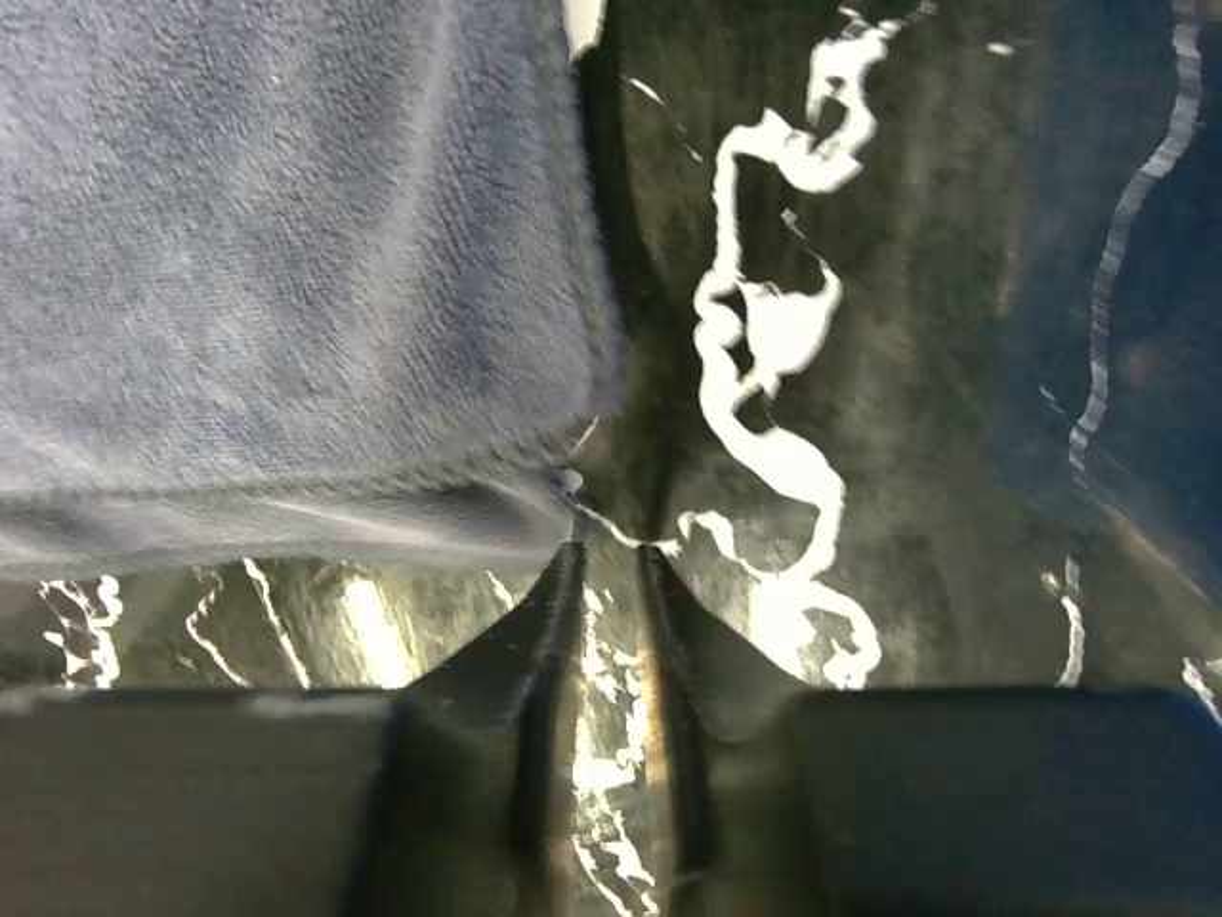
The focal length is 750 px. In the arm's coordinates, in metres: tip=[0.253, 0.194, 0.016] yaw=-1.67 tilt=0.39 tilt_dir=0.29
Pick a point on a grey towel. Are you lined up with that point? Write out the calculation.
Grey towel: pixel (302, 285)
Going straight down, the gripper lands at: (615, 543)
Gap right in the picture ≈ -0.050 m
Gap up in the picture ≈ 0.056 m
Picture right, in the arm's axes = (cos(yaw), sin(yaw)) = (cos(-1.67), sin(-1.67)) = (-0.099, -0.995)
Picture up, in the arm's axes = (-sin(yaw), cos(yaw)) = (0.995, -0.099)
Move = gap right · picture right + gap up · picture up = -0.050 · (-0.099, -0.995) + 0.056 · (0.995, -0.099) = (0.061, 0.044) m
Goal = tip + move = (0.253, 0.194) + (0.061, 0.044) = (0.314, 0.238) m
Length of the move = √(0.061² + 0.044²) = 0.075 m
Lined up (within 0.02 m)? 0.075 ≥ 0.02, so no
